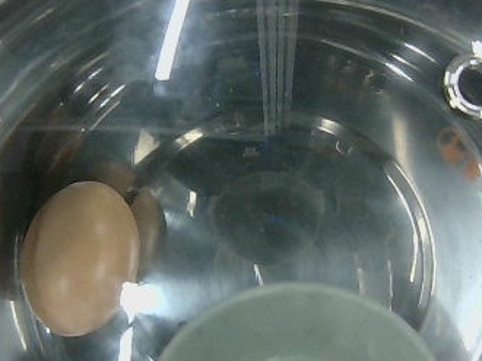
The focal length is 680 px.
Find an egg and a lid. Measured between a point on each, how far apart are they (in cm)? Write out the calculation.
Egg: pixel (82, 238), depth: about 24.1 cm
Lid: pixel (377, 176), depth: about 26.2 cm
Gap in the image plane: about 11.1 cm
Depth gap = 26.2 - 24.1 = 2.1 cm
Distance = sqrt(gap in the image plane^2 + depth gap^2) = sqrt(11.1^2 + 2.1^2) = 11.3 cm
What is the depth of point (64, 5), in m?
0.179
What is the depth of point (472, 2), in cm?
18.2
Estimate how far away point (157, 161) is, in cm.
26.5
